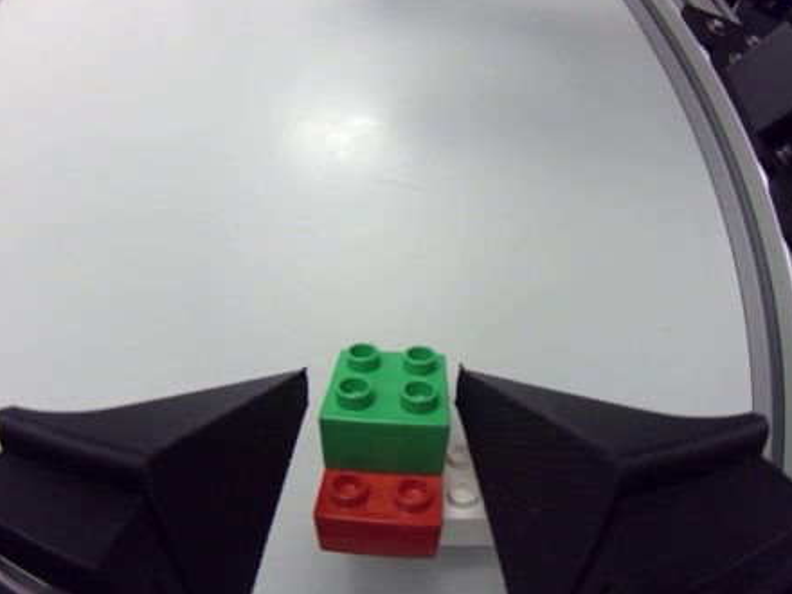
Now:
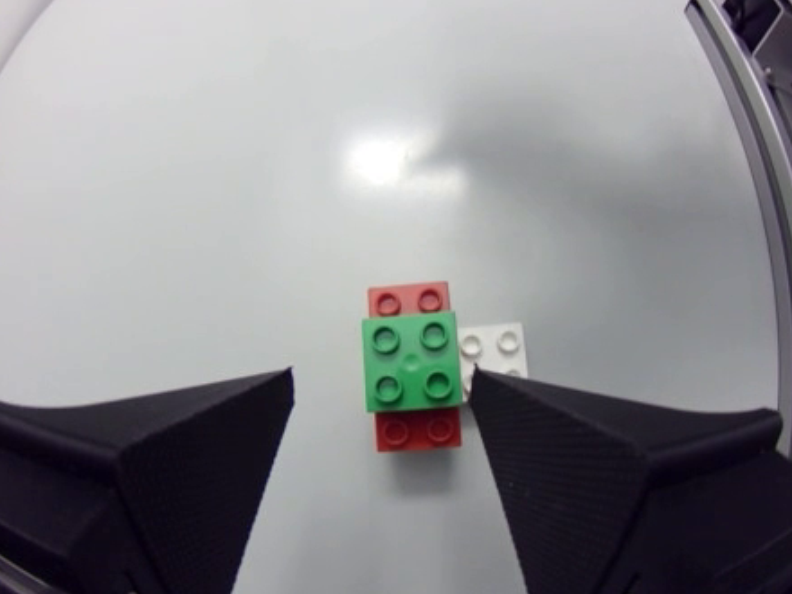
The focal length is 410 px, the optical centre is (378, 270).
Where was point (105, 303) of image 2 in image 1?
[49, 127]
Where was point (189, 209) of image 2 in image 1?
[125, 46]
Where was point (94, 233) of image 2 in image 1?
[48, 90]
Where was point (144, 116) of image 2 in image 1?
[96, 13]
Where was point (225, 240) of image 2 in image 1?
[150, 52]
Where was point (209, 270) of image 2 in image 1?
[135, 73]
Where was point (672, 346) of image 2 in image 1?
[534, 55]
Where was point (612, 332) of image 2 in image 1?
[467, 44]
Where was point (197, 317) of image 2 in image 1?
[120, 103]
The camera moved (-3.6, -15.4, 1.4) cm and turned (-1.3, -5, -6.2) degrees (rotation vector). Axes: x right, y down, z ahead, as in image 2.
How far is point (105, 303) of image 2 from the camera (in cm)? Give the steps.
Match in image 1: (49, 127)
Lens distortion: too large to triangulate
Estimated depth ~ 21.6 cm
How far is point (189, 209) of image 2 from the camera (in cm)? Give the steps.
Match in image 1: (125, 46)
Lens distortion: too large to triangulate
Estimated depth ~ 22.6 cm
